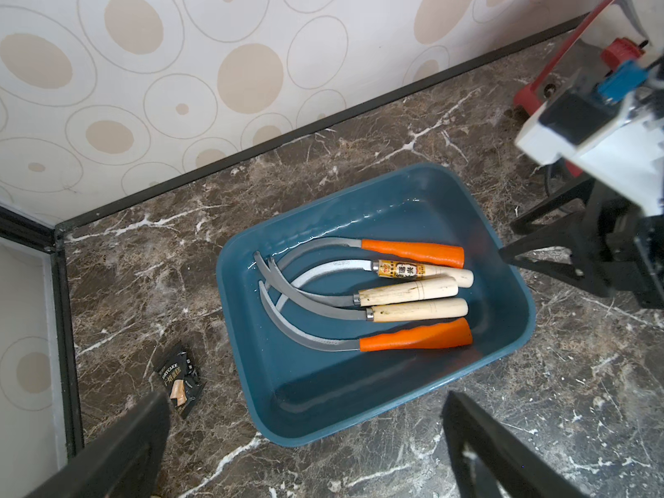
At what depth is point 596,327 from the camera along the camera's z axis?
16.27 inches

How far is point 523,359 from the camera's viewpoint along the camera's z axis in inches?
15.61

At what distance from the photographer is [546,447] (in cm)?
36.7

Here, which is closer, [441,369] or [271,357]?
[441,369]

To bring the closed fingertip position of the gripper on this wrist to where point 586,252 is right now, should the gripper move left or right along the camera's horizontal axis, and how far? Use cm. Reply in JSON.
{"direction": "right", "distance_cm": 19.0}

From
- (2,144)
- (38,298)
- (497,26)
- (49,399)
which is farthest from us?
(497,26)

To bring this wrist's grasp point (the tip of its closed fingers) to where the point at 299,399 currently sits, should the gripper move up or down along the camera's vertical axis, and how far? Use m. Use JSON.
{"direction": "down", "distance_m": 0.134}

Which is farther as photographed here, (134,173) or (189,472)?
(134,173)

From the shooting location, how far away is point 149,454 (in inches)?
3.08

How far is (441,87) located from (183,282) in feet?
1.84

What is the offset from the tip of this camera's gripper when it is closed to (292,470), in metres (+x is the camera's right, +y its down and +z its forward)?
(-0.042, 0.209, 0.251)

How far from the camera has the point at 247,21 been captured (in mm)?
348

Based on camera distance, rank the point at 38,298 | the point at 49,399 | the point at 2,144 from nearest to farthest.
the point at 2,144 < the point at 49,399 < the point at 38,298

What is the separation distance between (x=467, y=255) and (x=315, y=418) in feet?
0.96

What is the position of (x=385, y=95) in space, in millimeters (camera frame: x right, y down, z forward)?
(101, -278, 549)

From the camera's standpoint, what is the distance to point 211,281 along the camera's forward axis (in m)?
0.41

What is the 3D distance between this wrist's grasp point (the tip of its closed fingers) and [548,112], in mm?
224

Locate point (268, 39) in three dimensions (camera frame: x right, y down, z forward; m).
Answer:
(-0.090, -0.274, 0.380)

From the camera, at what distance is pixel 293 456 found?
1.148 feet

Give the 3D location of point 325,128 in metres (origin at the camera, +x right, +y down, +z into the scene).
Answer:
(-0.015, -0.207, 0.509)

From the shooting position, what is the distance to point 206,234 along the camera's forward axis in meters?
0.44

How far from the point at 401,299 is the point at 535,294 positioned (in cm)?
19.9

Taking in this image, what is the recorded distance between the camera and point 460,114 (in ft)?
1.71

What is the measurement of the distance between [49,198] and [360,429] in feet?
1.90

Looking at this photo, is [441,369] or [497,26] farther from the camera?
[497,26]

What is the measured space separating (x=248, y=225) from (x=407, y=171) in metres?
0.26

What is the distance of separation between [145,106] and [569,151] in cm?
47.3
